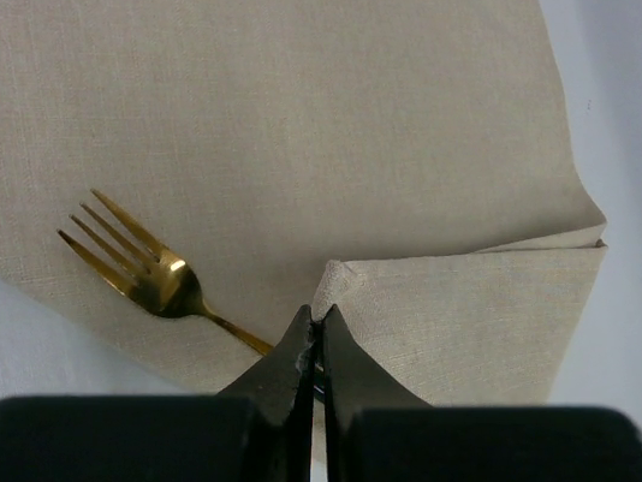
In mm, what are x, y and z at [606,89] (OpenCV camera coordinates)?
(218, -116, 360)

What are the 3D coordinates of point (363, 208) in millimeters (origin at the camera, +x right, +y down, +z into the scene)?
(21, -16, 230)

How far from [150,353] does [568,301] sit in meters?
0.246

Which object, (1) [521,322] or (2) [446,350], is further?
(1) [521,322]

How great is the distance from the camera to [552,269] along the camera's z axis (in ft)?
0.924

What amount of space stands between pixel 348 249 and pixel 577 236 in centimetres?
17.1

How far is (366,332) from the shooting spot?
20.4 centimetres

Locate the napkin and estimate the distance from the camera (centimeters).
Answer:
(290, 109), 21.9 centimeters

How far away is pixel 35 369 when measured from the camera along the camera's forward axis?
15.5 centimetres

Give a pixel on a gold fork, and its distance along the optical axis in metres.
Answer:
(152, 280), 0.176 metres

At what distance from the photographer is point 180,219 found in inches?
7.34

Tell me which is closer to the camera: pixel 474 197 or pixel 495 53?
pixel 474 197

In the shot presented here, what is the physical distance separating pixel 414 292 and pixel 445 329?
0.030 m

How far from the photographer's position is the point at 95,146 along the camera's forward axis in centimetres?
17.6

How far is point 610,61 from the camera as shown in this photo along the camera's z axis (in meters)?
0.370

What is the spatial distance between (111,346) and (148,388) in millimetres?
21

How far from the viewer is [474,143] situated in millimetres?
276

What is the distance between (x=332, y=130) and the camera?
229 millimetres

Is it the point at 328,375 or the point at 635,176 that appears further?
the point at 635,176
